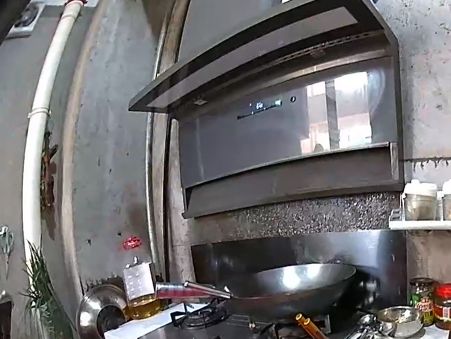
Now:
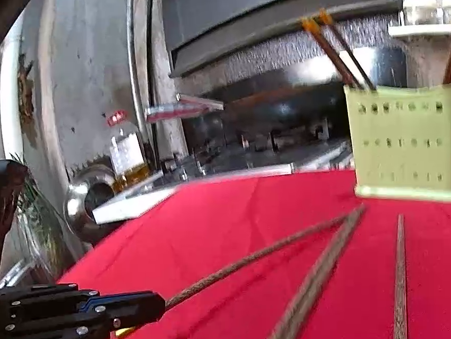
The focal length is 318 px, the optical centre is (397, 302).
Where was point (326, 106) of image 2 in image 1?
[330, 300]
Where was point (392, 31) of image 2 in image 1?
[392, 224]
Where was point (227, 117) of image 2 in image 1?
[234, 306]
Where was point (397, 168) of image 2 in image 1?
out of view
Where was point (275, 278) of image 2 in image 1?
out of view
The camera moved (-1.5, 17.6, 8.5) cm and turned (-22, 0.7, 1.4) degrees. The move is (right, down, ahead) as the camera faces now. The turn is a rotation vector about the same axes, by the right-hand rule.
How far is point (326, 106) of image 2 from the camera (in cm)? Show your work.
Same point in image 1: (330, 300)
Lens distortion: too large to triangulate
Depth by eye: about 61.5 cm
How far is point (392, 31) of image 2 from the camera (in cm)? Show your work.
Same point in image 1: (392, 224)
Lens distortion: too large to triangulate
Depth by eye: about 53.2 cm
